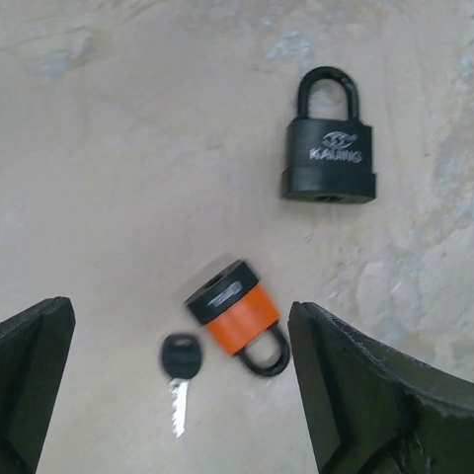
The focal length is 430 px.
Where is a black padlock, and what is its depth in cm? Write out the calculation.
Position in the image: (327, 175)
Opposite edges: (287, 134), (371, 134)
Size in the image = 371 - 287 = 84 px
Actual size: about 5.2 cm
Distance = focal length * actual size / size in the image = 430 * 5.2 / 84 = 26.6 cm
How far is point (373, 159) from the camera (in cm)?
28.7
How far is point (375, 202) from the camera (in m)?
0.285
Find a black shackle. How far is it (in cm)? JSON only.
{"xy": [322, 73], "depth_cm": 27.4}
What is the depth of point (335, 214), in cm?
28.2
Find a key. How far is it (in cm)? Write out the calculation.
Position in the image: (182, 346)
Opposite edges: (181, 333), (181, 434)
Size in the image = 434 - 333 = 101 px
Actual size: about 6.4 cm
Distance = focal length * actual size / size in the image = 430 * 6.4 / 101 = 27.2 cm
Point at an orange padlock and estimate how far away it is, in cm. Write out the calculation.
Position in the image: (231, 306)
Opposite edges: (220, 346), (272, 304)
Size in the image = sqrt((272 - 220)^2 + (346 - 304)^2) = 67 px
Actual size: about 4.0 cm
Distance = focal length * actual size / size in the image = 430 * 4.0 / 67 = 25.7 cm
